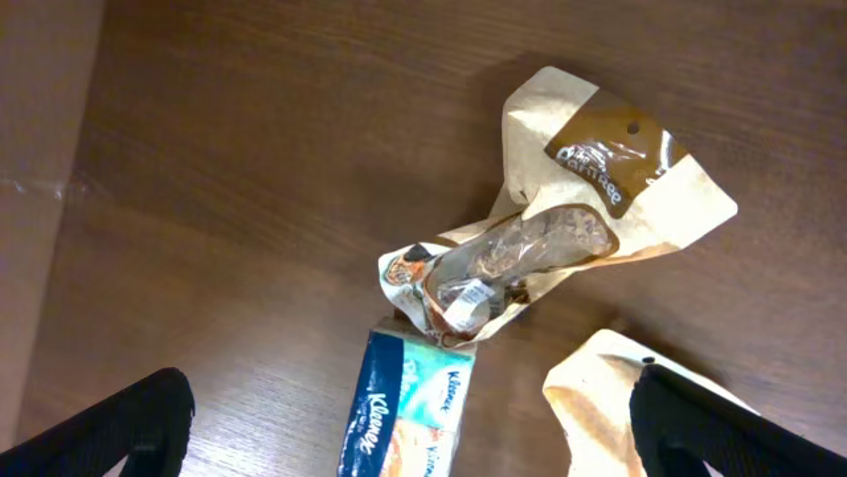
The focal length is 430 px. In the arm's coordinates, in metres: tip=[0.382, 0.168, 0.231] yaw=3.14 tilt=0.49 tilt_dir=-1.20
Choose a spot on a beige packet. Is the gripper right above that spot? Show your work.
Beige packet: pixel (613, 199)
Going straight down, the gripper lands at: (478, 291)
Offset right in the picture ≈ 0.087 m
Offset up in the picture ≈ 0.061 m
Picture right, in the arm's axes = (cos(yaw), sin(yaw)) = (cos(3.14), sin(3.14)) = (-1.000, 0.002)
Picture up, in the arm's axes = (-sin(yaw), cos(yaw)) = (-0.002, -1.000)
Move = offset right · picture right + offset up · picture up = 0.087 · (-1.000, 0.002) + 0.061 · (-0.002, -1.000) = (-0.087, -0.061) m
New position = tip + move = (0.382, 0.168) + (-0.087, -0.061) = (0.295, 0.107) m
Distance to move = √((-0.087)² + (-0.061)²) = 0.106 m
Lined up (within 0.02 m)? 0.106 ≥ 0.02, so no
